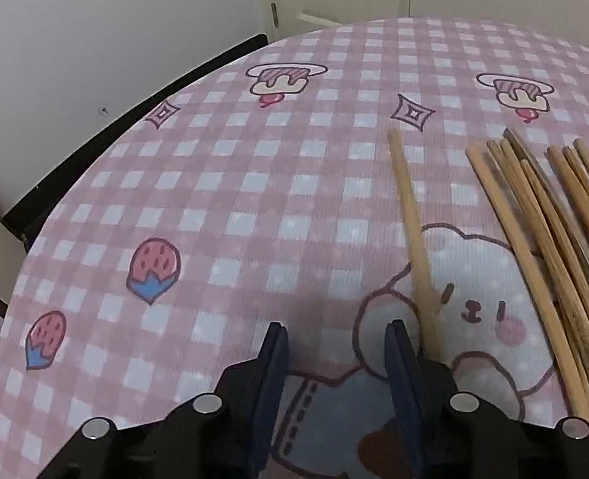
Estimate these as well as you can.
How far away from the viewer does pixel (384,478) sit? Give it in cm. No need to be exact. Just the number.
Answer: 10
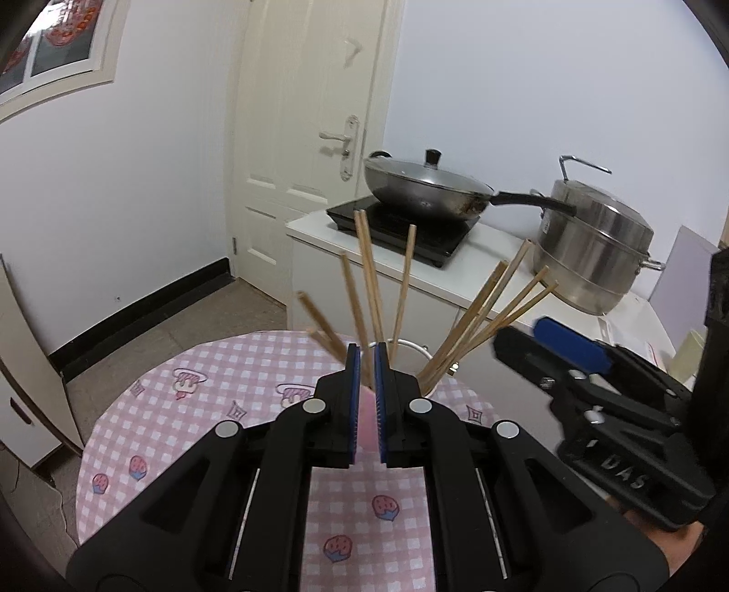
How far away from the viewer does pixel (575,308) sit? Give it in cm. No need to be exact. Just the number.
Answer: 47
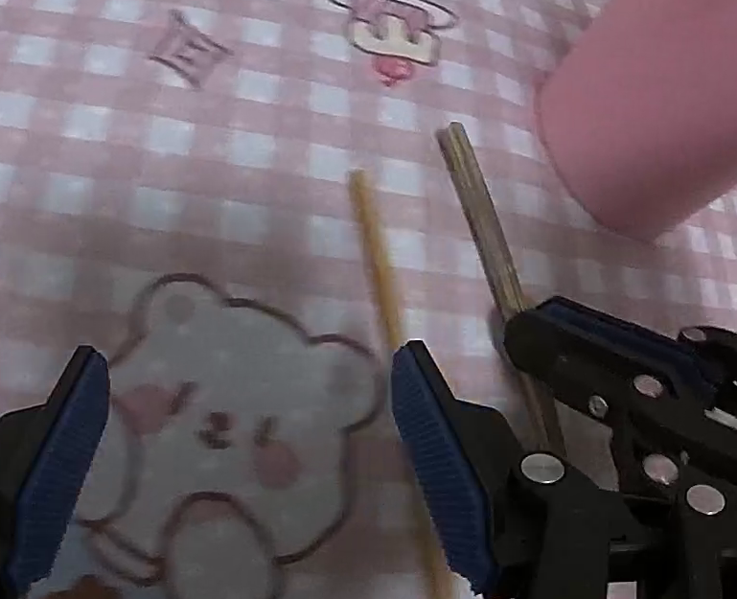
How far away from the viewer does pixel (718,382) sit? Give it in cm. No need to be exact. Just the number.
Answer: 13
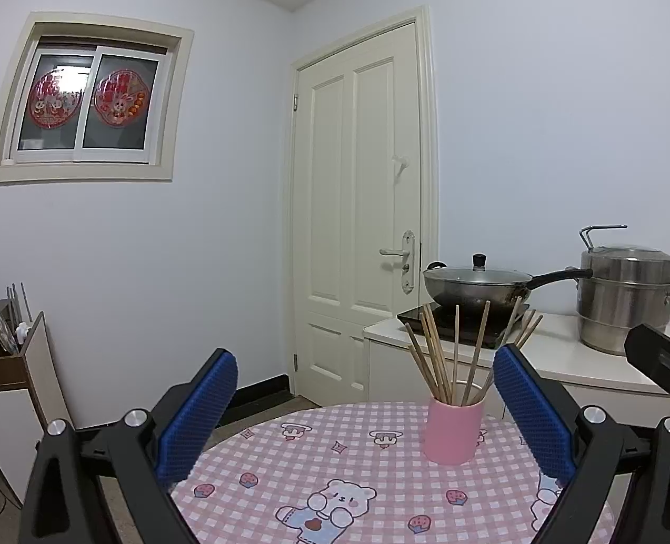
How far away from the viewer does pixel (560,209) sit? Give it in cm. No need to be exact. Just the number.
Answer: 84
